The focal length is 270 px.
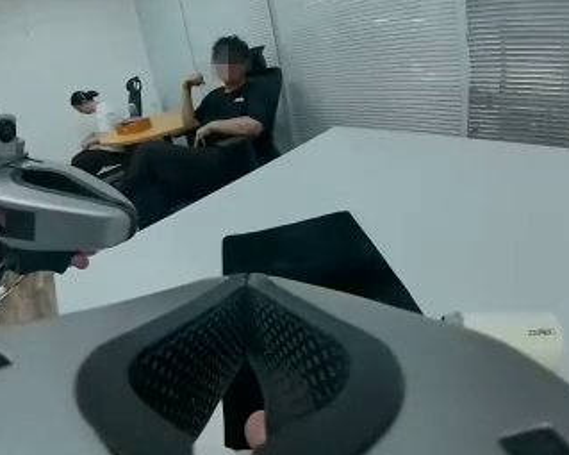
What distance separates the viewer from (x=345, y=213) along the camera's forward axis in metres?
0.496

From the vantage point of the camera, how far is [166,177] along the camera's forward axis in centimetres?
104.4

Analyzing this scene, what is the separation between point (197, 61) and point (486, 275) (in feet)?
7.765

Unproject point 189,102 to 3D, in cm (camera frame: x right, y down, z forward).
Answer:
(-54.3, -69.9, 136.4)

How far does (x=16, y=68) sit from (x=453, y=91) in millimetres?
3606

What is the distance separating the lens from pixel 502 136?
3.036 ft

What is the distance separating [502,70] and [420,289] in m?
1.016

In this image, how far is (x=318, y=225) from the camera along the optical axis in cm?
48.1

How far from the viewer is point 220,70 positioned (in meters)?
1.217

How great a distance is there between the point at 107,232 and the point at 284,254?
1.053 ft

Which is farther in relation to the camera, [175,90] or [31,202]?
[175,90]

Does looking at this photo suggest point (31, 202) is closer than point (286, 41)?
Yes

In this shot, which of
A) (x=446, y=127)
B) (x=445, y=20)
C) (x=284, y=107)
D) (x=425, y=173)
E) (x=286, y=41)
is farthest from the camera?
(x=284, y=107)

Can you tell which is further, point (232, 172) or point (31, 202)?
point (232, 172)

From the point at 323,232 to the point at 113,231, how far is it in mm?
368

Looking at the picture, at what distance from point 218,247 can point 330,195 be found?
25.0 centimetres

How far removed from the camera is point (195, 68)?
6.467 ft

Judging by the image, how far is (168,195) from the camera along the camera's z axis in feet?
3.520

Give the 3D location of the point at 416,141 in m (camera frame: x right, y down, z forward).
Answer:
(0.376, -0.223, 0.701)

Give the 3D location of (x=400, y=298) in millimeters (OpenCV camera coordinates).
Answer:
(141, 91, 334)

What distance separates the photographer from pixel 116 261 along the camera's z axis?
47.9cm

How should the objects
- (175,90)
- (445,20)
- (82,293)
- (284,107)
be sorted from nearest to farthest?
(82,293) < (445,20) < (284,107) < (175,90)

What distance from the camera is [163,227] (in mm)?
557
